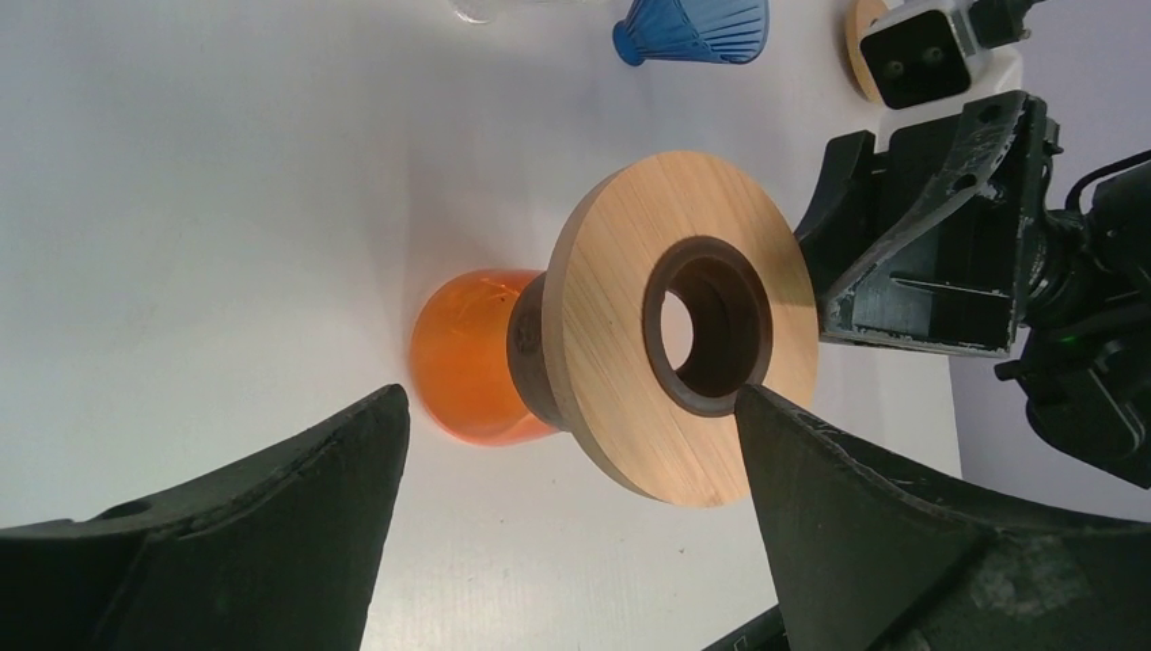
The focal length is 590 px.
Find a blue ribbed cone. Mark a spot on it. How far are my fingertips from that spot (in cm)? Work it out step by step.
Where the fingertips would meet: pixel (572, 397), depth ≈ 14.9 cm
Blue ribbed cone: pixel (673, 30), depth ≈ 34.0 cm
Ahead = object depth − fingertip depth = 34.0 − 14.9 = 19.1 cm
Right of the fingertips ≈ 5.7 cm
Down from the fingertips ≈ -19.2 cm
Distance = √(ahead² + right² + down²) = √(19.1² + 5.7² + (-19.2)²) = 27.7 cm
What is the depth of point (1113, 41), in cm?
63.2
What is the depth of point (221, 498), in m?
0.078
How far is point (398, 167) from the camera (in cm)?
28.4
